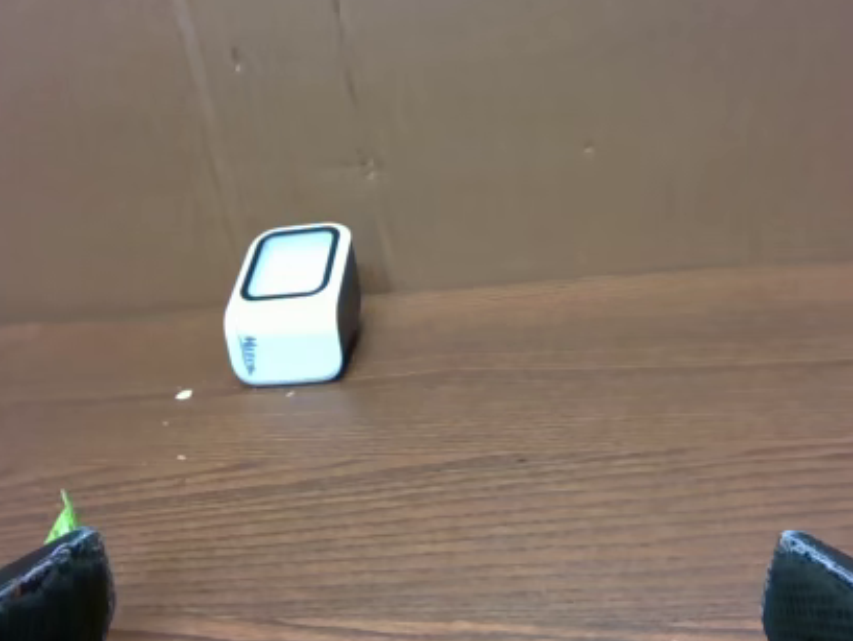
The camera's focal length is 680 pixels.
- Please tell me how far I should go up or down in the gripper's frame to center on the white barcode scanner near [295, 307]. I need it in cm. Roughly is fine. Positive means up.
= -13
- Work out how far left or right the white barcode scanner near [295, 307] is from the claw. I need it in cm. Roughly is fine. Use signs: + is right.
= -11
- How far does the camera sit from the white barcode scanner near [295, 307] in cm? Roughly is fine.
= 50
